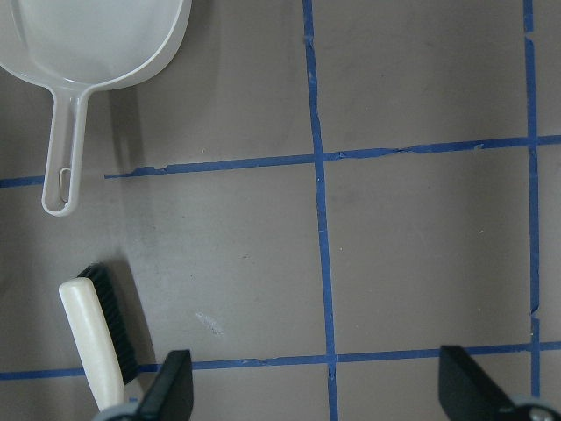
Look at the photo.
- How far is the handle at <63, 171> beyond where the jaws currently end, along the gripper axis, in mm? Digits only.
= 252
- right shift needed to reach the handle at <63, 171>? Reply YES or NO.
= NO
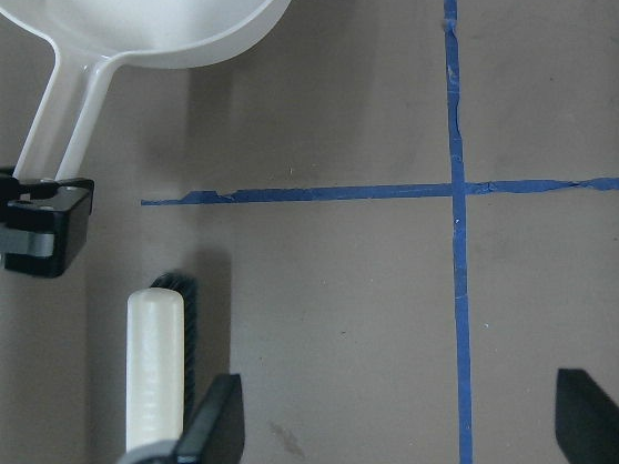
- How far is the handle at <72, 100> beyond where the jaws currently end, along the gripper axis, in mm? Digits only.
= 128
- right shift needed to reach the handle at <72, 100>? Reply YES or NO.
= NO
